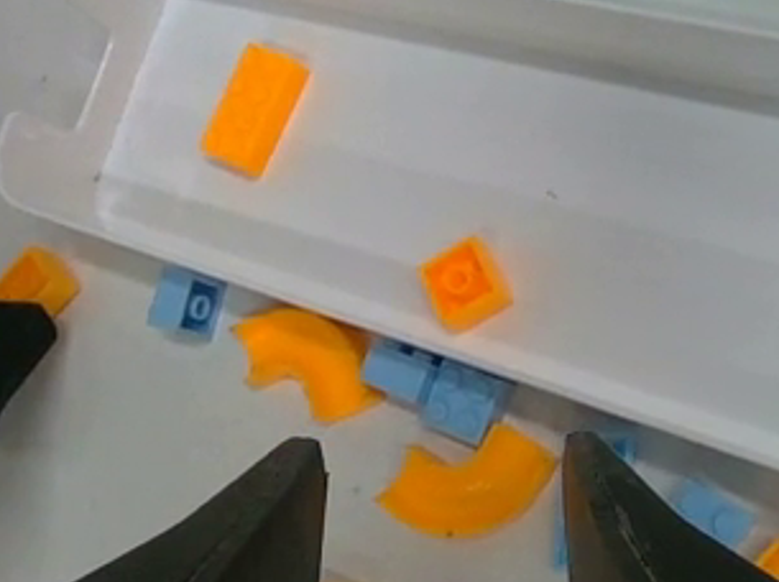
To grasp the small blue lego at [185, 307], the gripper must open about 0.7 inches.
The scene depth at the small blue lego at [185, 307] is 10.2 inches.
